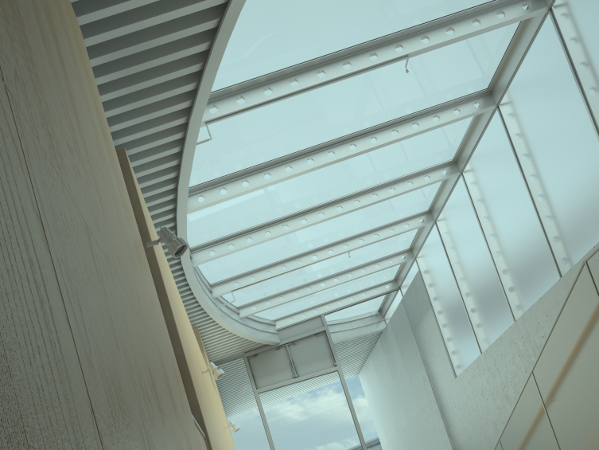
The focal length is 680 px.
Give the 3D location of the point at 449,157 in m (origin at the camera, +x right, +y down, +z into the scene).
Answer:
(2.33, -0.98, 11.47)

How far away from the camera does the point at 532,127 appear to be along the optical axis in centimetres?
921

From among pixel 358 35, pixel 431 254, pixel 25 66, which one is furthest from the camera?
pixel 431 254

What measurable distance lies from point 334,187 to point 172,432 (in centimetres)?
899

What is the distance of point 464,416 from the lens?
528 inches

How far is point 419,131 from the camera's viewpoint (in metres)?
9.82

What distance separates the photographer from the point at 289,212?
11.0 metres

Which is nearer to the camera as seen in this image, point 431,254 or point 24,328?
point 24,328

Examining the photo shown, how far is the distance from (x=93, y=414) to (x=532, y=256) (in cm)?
939

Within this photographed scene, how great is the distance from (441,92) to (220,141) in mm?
2993

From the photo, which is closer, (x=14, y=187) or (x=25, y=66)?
(x=14, y=187)

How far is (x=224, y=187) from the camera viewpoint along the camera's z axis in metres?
9.38

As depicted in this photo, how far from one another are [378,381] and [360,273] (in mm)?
2590

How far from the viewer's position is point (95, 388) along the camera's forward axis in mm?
1048

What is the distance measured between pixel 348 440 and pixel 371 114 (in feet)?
25.7

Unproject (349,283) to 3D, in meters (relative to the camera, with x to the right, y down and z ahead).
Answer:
(1.10, 1.24, 15.28)

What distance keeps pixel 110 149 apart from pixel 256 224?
7.57 m

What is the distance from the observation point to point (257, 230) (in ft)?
36.1

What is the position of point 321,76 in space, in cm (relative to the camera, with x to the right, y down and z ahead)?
(24, -152, 830)

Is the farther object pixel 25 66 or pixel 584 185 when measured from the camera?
pixel 584 185

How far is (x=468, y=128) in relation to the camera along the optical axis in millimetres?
10818

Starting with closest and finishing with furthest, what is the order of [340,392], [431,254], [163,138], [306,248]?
[163,138] < [306,248] < [431,254] < [340,392]

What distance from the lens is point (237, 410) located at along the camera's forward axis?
14.8m
